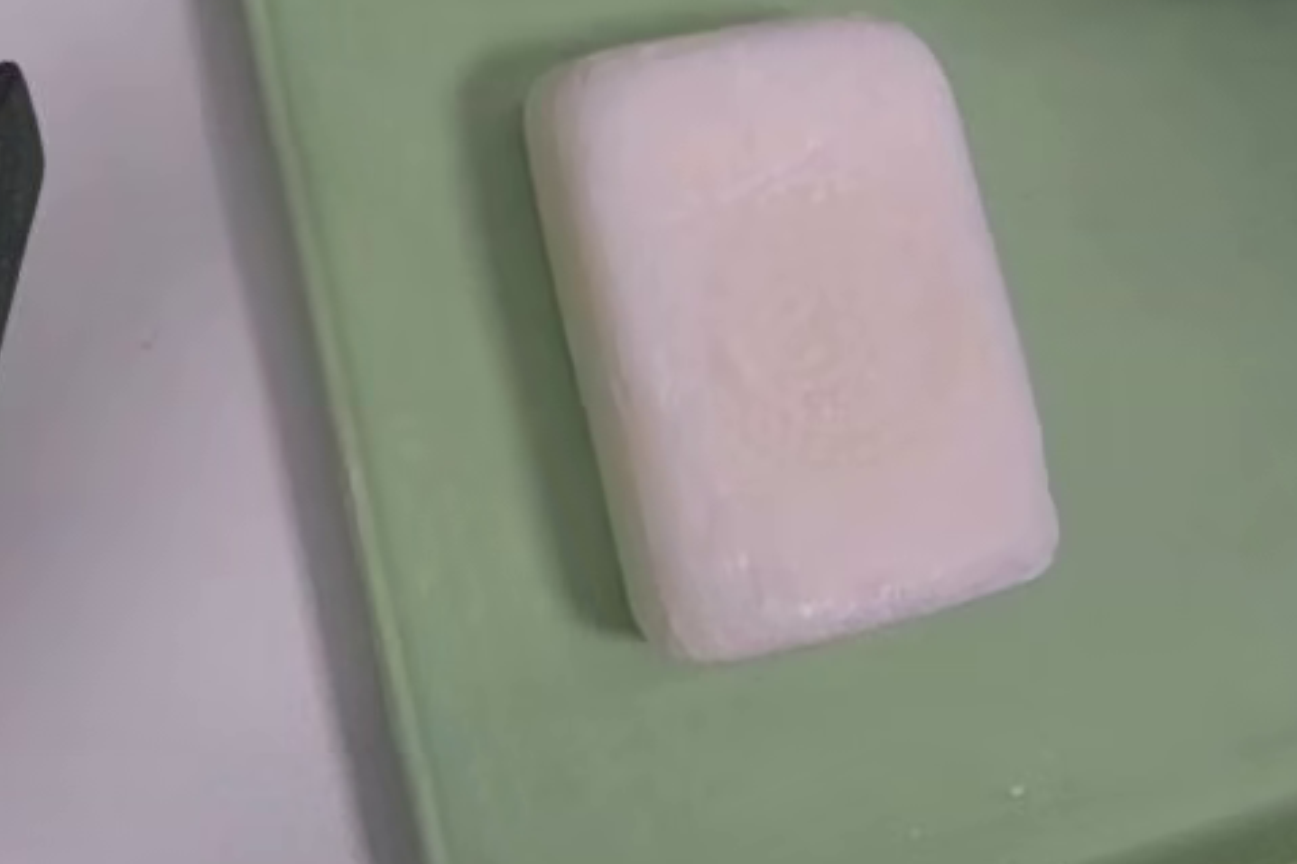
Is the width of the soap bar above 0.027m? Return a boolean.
true
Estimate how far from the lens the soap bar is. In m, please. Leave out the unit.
0.240
